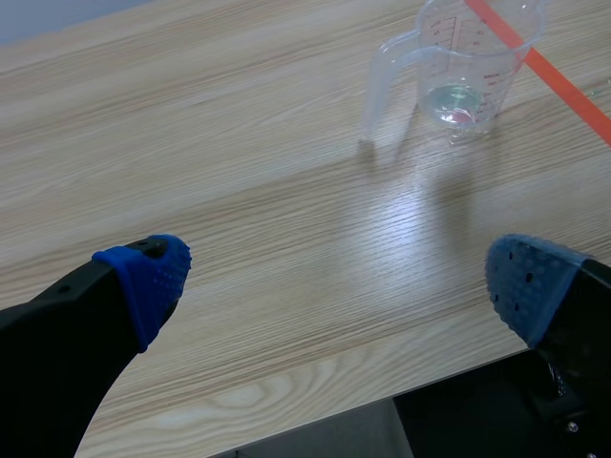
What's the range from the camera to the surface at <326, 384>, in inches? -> I'd estimate 10.0 in.
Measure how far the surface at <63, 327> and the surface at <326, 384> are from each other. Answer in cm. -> About 20.9 cm, straight-line.
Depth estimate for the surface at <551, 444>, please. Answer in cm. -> Close to 40.1 cm.
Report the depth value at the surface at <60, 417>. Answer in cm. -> About 6.9 cm from the camera.
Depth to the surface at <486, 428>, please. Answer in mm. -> Depth: 423 mm.
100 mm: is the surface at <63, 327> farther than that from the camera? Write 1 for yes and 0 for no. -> 0
